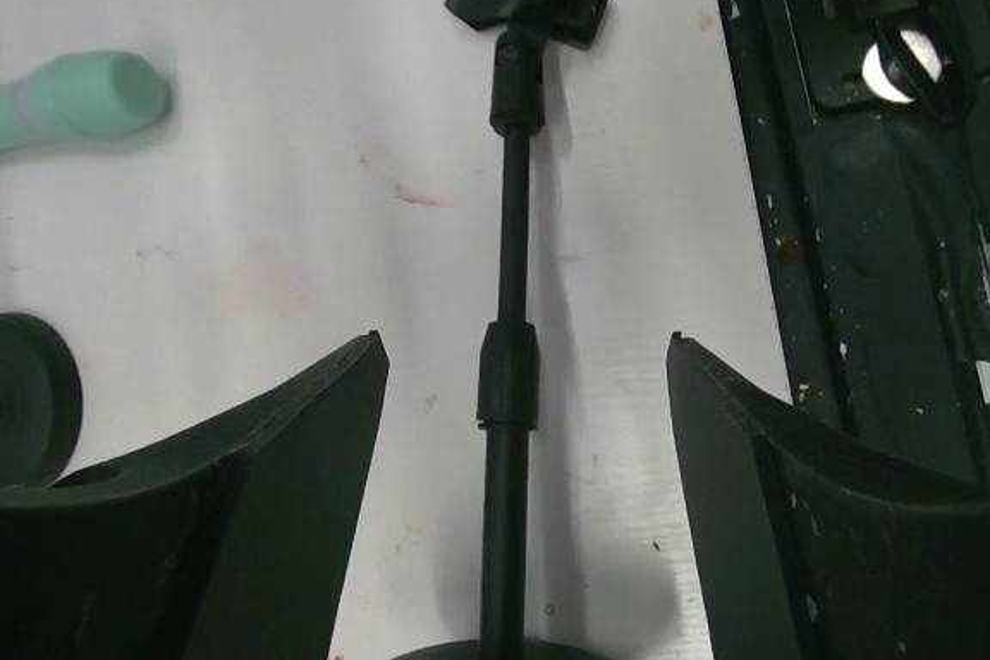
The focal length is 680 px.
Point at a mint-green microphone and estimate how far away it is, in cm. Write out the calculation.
Location: (100, 95)
Opposite edges: (78, 53), (87, 140)
Size in pixels = sqrt((87 - 78)**2 + (140 - 53)**2) = 87 px
True size ~ 4.5 cm
Depth = focal length * true size / size in pixels = 680 * 4.5 / 87 = 35.2 cm
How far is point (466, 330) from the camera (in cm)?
31.5
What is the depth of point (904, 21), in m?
0.265
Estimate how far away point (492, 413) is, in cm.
25.6
